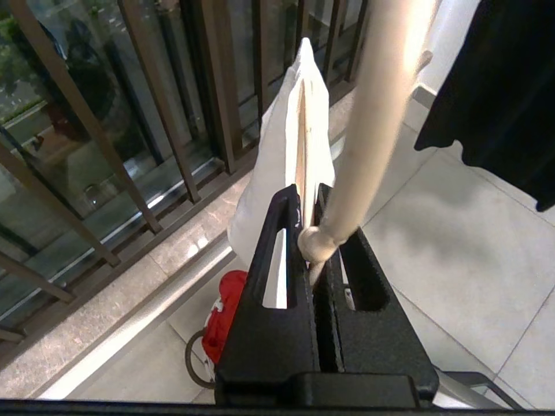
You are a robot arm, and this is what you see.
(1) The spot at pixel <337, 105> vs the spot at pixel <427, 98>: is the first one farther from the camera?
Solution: no
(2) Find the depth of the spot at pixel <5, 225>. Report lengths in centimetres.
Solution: ~68.2 cm
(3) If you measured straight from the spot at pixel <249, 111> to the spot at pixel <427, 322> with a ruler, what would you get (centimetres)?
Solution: ~86.3 cm
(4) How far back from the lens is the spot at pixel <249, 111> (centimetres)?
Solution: ~101.0 cm
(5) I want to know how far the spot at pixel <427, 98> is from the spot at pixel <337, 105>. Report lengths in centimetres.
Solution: ~50.9 cm
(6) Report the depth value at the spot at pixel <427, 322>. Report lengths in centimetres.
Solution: ~120.8 cm
